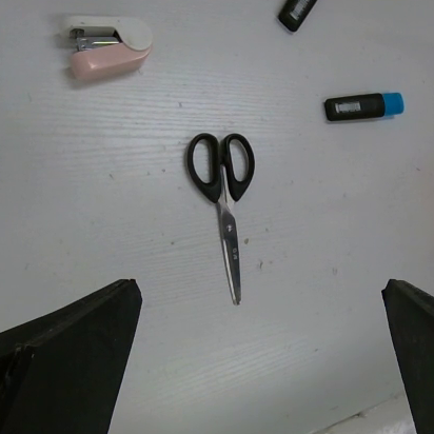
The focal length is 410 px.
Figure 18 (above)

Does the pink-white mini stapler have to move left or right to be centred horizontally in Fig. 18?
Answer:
Right.
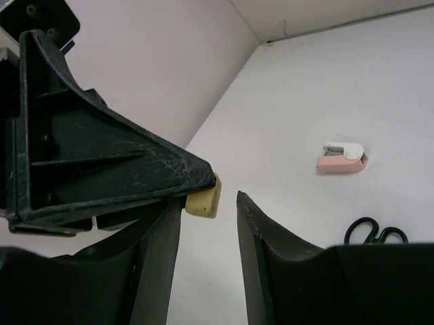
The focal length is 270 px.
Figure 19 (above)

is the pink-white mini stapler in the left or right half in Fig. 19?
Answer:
Right.
